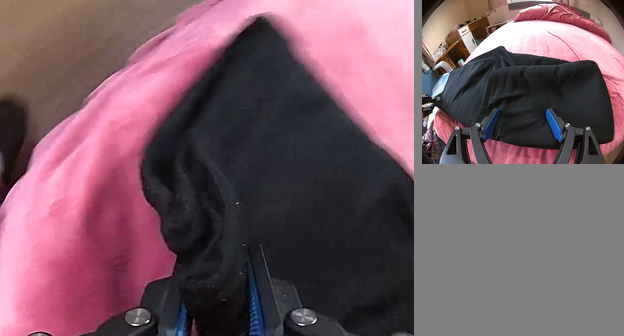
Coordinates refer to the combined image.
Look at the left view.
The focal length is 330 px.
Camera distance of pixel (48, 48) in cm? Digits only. 62.1
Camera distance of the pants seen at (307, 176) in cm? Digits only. 21.1
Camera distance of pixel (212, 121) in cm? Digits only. 18.7
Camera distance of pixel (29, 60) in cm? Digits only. 59.4
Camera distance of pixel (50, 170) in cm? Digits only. 16.4
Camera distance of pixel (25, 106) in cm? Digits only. 57.7
